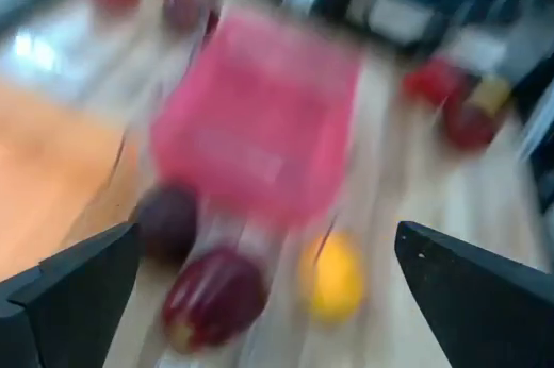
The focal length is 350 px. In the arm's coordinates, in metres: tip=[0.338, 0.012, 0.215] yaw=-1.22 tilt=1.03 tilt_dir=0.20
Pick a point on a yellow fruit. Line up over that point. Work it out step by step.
Yellow fruit: at (331, 276)
Spot straight below the gripper: (191, 365)
Offset right in the image ~ 0.108 m
Offset up in the image ~ 0.064 m
Image right, in the arm's axes = (cos(yaw), sin(yaw)) = (cos(-1.22), sin(-1.22)) = (0.344, -0.939)
Image up, in the arm's axes = (-sin(yaw), cos(yaw)) = (0.939, 0.344)
Move = offset right * image right + offset up * image up = 0.108 * (0.344, -0.939) + 0.064 * (0.939, 0.344) = (0.097, -0.079) m
New position = tip + move = (0.338, 0.012) + (0.097, -0.079) = (0.435, -0.067) m
Distance to move = sqrt(0.097**2 + (-0.079)**2) = 0.125 m
Lined up before moving (within 0.02 m)? 0.125 >= 0.02, so no
